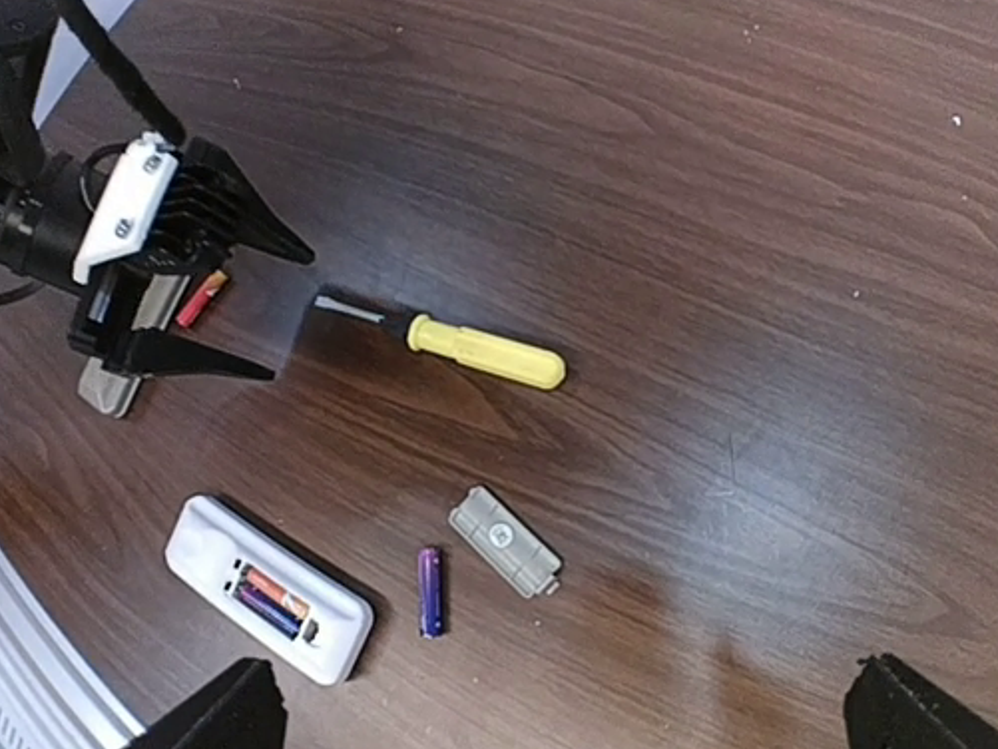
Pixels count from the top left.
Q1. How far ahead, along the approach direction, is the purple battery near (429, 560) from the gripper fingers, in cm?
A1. About 17.9 centimetres, forward only.

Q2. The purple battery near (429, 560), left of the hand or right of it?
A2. I'd say left.

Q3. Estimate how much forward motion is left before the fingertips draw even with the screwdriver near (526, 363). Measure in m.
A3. 0.231 metres in the pointing direction.

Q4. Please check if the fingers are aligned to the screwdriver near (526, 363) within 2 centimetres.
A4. no

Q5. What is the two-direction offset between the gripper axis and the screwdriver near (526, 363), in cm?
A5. The alignment correction needed for the screwdriver near (526, 363) in the end effector's frame is 1.6 centimetres left and 5.0 centimetres down.

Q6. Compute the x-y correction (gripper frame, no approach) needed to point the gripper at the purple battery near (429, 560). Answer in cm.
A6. It's 6.2 centimetres left and 12.9 centimetres down in the gripper's frame.

